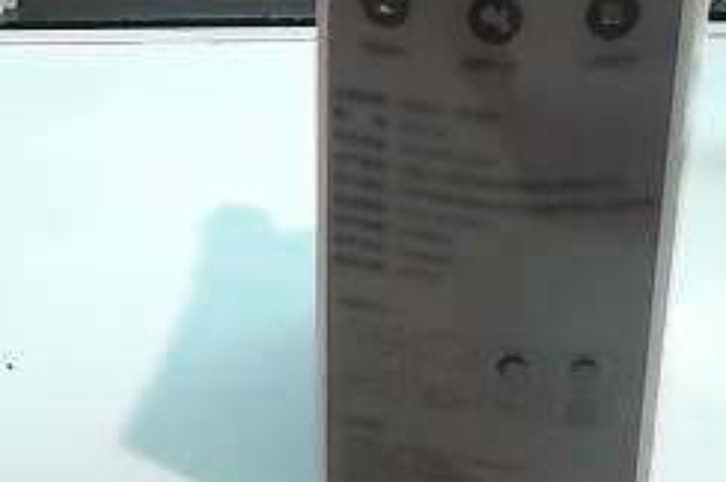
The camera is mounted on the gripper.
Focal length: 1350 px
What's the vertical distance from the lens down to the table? roughly 25.0 cm
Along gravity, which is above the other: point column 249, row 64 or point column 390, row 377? point column 390, row 377
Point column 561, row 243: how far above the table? roughly 10.0 cm
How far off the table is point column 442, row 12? roughly 15.2 cm
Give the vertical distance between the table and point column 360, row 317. roughly 7.3 cm
